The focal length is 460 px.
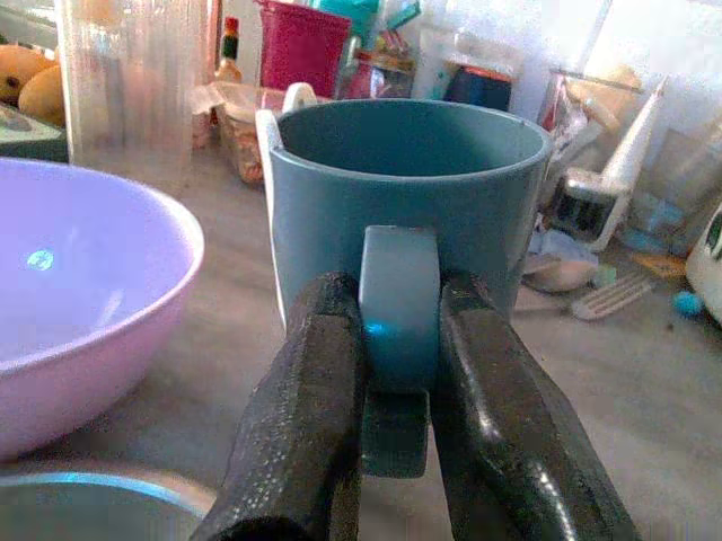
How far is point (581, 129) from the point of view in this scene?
455 millimetres

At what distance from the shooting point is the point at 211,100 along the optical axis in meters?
0.391

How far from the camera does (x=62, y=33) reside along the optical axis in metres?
0.278

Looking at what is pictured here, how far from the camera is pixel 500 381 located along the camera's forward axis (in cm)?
6.1

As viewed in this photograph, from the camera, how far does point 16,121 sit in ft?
1.174

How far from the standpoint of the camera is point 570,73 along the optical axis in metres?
0.459

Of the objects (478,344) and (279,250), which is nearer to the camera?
(478,344)

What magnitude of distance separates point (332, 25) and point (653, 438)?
1.612 feet

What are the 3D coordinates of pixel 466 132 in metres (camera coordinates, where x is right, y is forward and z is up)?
(0.037, 0.160, 0.047)

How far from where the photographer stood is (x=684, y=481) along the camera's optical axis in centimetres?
19.0

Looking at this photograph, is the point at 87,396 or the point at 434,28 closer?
the point at 87,396

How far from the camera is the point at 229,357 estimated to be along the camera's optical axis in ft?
0.680

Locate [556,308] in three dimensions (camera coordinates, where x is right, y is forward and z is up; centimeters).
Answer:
(13.0, 30.3, -2.8)

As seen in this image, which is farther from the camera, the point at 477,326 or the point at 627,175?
the point at 627,175

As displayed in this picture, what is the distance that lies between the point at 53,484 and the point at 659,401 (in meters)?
0.265

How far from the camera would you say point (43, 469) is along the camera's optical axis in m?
0.117

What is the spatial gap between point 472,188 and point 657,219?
1.550ft

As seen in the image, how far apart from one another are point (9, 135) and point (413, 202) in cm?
36.0

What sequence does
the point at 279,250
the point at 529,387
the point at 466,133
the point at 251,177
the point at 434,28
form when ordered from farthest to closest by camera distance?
1. the point at 434,28
2. the point at 251,177
3. the point at 466,133
4. the point at 279,250
5. the point at 529,387

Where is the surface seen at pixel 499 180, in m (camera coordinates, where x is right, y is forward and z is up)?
(0.031, 0.101, 0.019)

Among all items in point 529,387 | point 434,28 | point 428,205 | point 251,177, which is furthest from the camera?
point 434,28

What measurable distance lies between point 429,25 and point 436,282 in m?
0.565

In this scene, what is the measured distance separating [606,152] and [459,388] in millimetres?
476
